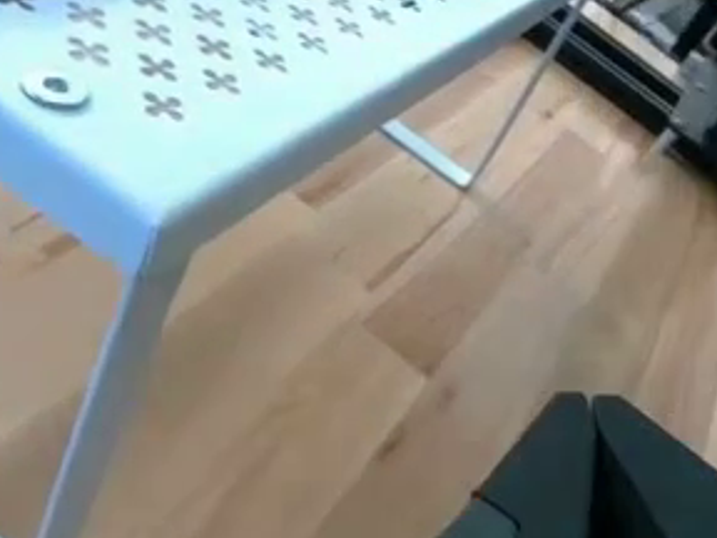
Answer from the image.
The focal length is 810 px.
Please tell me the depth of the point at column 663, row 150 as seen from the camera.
60.6 centimetres
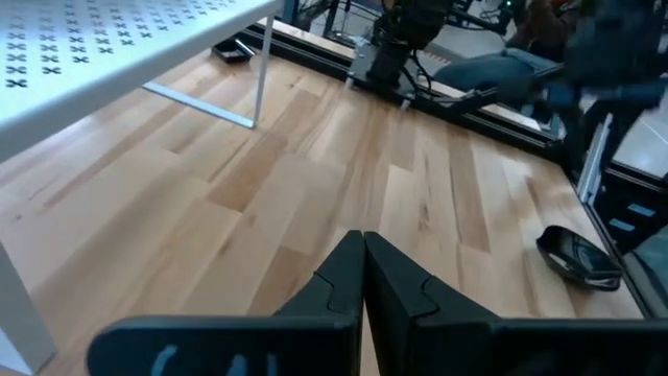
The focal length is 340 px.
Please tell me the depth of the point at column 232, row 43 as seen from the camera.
56.9 centimetres
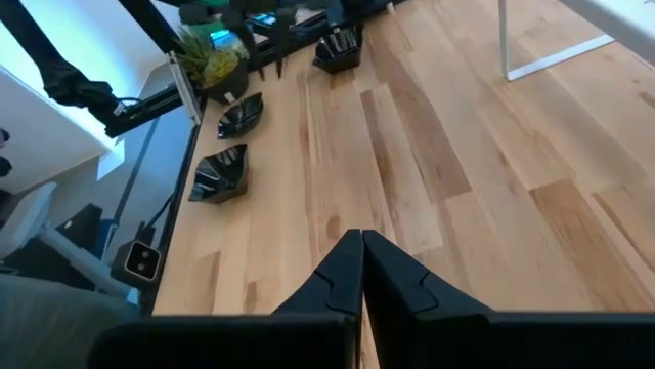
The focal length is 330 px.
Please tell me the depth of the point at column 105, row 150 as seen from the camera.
268.9 centimetres
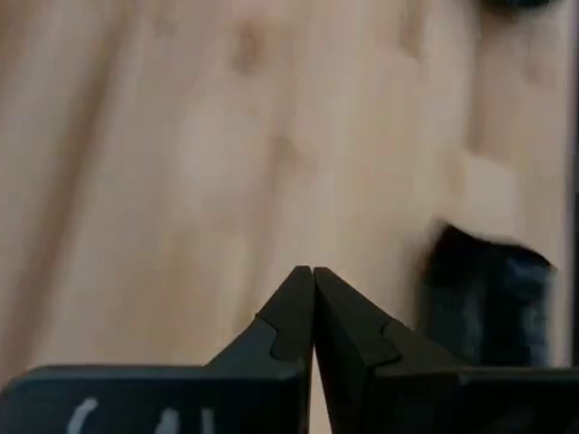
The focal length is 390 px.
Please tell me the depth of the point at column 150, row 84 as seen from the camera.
20.5 centimetres
